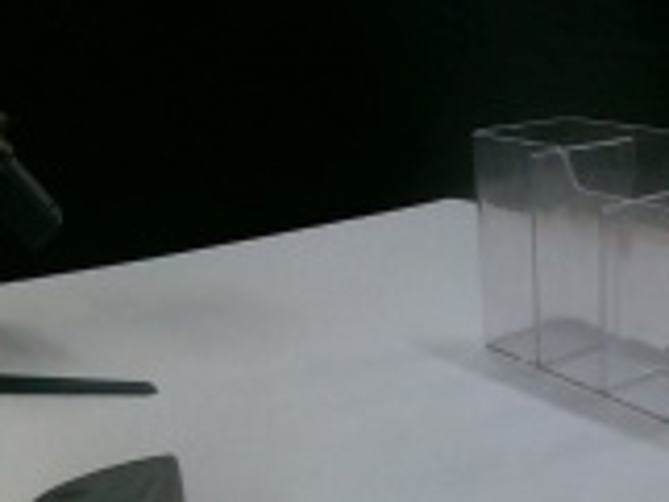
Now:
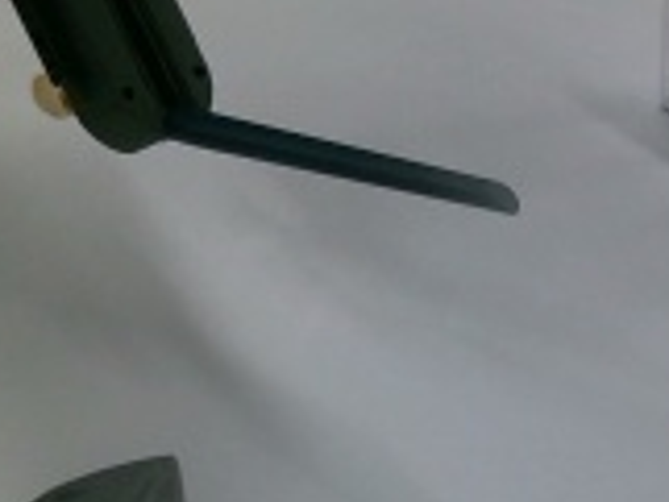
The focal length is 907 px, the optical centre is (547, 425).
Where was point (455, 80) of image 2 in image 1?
[314, 339]
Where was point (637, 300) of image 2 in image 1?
[477, 468]
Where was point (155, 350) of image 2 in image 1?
out of view
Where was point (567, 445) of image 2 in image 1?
out of view
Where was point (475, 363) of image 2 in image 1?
out of view
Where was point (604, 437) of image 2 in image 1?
out of view
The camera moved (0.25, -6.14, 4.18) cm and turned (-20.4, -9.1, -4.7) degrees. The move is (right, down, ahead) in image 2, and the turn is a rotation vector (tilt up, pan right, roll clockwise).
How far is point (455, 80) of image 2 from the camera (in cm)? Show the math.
Match in image 1: (314, 339)
Lens distortion: small
Corrected for the turn = (314, 339) rotated by (20.4, 9.1, 4.7) degrees = (470, -21)
Parallax in y = -21 - 80 = -101 px
Pixels from centre = -21 - 425 = -446 px
Depth = (focal length · move down - pixels from centre · move ahead) / parallax = (907 · (-6.14) - (-446) · 4.18) / (-101) = (-5568.98 - (-1864.28)) / (-101) = -3704.7 / (-101) = 36.7 cm
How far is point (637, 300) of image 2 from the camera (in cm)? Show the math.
Match in image 1: (477, 468)
Lens distortion: small
Corrected for the turn = (477, 468) rotated by (20.4, 9.1, 4.7) degrees = (633, 135)
Parallax in y = 135 - 300 = -165 px
Pixels from centre = 135 - 425 = -290 px
Depth = (focal length · move down - pixels from centre · move ahead) / parallax = (907 · (-6.14) - (-290) · 4.18) / (-165) = (-5568.98 - (-1212.2)) / (-165) = -4356.78 / (-165) = 26.4 cm
